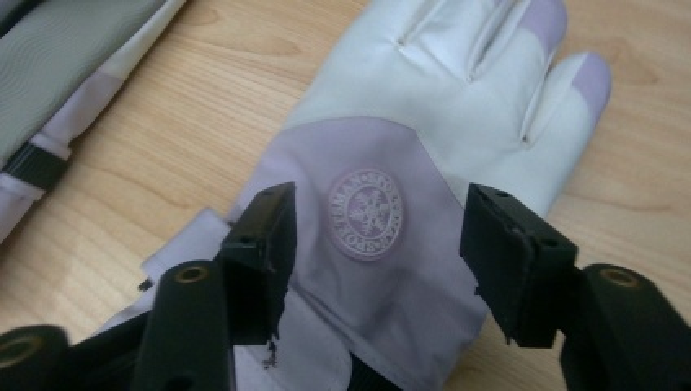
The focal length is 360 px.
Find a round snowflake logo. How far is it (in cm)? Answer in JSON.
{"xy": [365, 202], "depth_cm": 11.0}
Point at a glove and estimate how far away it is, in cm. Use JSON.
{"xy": [437, 109], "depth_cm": 12.1}
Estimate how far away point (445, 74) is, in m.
0.124
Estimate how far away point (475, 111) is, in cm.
12.2
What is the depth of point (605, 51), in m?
0.177
